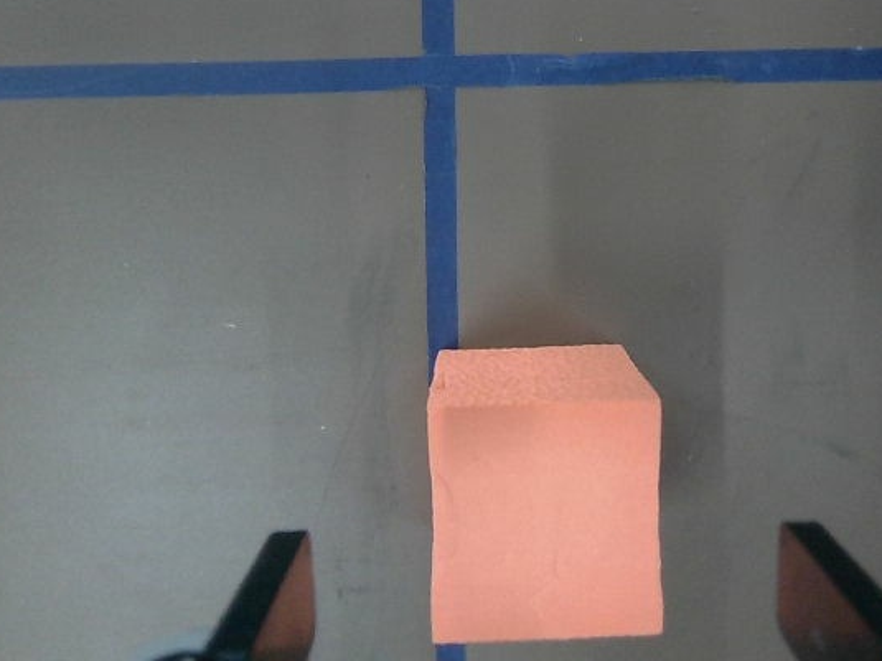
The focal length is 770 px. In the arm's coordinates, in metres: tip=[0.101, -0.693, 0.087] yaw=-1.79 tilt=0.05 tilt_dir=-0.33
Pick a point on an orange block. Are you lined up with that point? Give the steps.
Orange block: pixel (543, 434)
Where the gripper would land: (531, 489)
Offset right in the image ≈ 0.003 m
Offset up in the image ≈ 0.014 m
Image right, in the arm's axes = (cos(yaw), sin(yaw)) = (cos(-1.79), sin(-1.79)) = (-0.217, -0.976)
Image up, in the arm's axes = (-sin(yaw), cos(yaw)) = (0.976, -0.217)
Move = offset right × image right + offset up × image up = 0.003 × (-0.217, -0.976) + 0.014 × (0.976, -0.217) = (0.013, -0.006) m
Goal = tip + move = (0.101, -0.693) + (0.013, -0.006) = (0.114, -0.699) m
Distance to move = √(0.013² + (-0.006)²) = 0.014 m
Lined up (within 0.02 m)? 0.014 < 0.02, so yes
